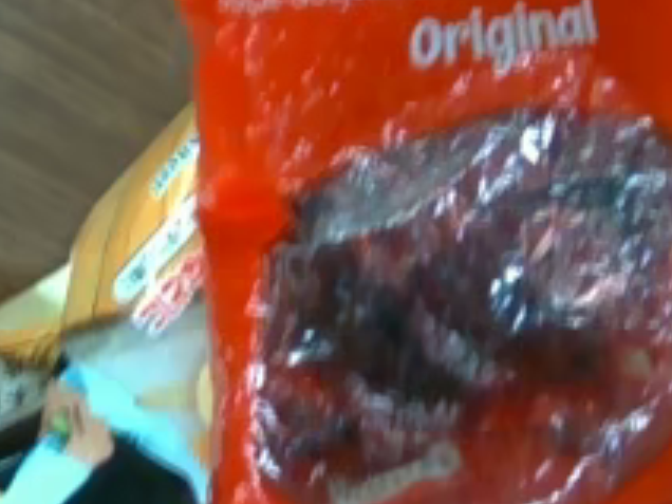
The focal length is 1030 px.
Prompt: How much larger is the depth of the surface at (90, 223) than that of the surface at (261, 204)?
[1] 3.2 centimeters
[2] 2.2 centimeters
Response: 1

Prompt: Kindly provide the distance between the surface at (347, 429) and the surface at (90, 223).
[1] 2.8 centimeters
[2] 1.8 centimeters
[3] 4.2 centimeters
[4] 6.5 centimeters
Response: 4

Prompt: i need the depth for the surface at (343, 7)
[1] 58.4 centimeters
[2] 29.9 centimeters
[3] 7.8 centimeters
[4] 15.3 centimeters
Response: 4

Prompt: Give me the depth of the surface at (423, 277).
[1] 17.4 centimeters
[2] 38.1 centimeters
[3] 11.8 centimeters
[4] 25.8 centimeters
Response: 1

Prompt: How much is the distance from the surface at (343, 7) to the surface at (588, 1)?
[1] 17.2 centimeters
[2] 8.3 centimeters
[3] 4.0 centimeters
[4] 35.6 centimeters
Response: 3

